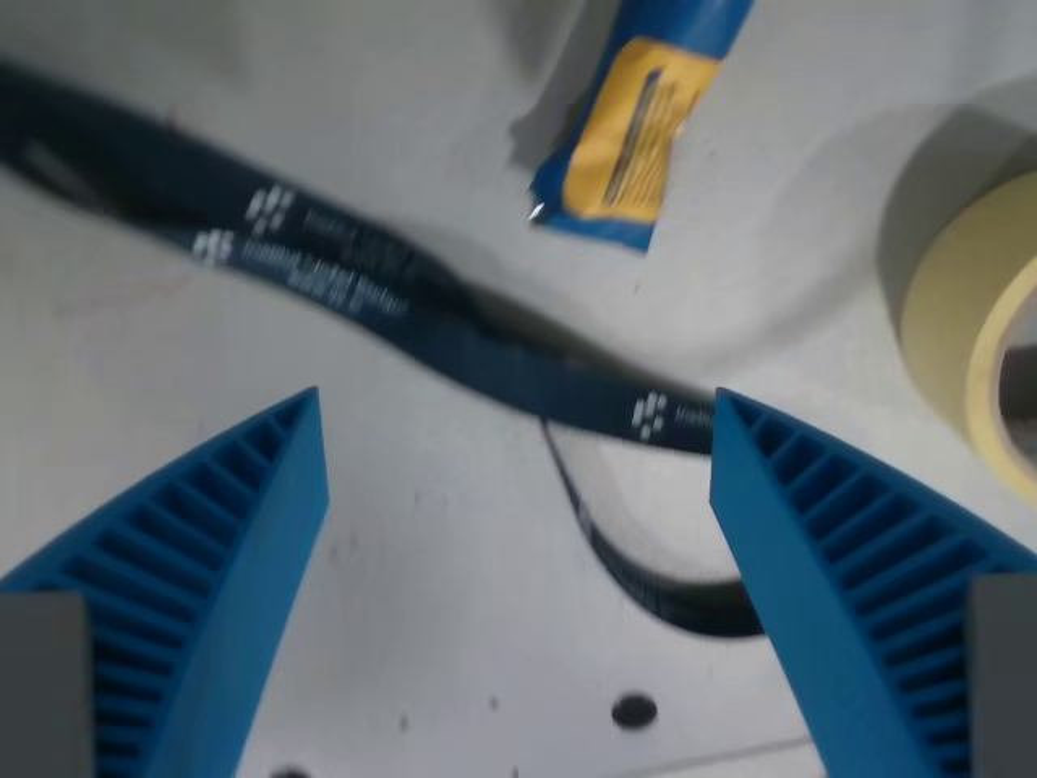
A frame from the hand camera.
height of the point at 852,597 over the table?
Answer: Approx. 8.5 in
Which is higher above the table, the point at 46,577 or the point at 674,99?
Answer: The point at 46,577
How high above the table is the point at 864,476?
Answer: Approx. 7.9 in
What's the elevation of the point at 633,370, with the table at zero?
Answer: Approx. 0.0 in
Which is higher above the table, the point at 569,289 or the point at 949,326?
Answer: The point at 949,326
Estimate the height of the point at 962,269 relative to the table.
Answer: Approx. 0.9 in
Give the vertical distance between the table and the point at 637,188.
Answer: Approx. 1.2 in
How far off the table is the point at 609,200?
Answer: Approx. 1.2 in
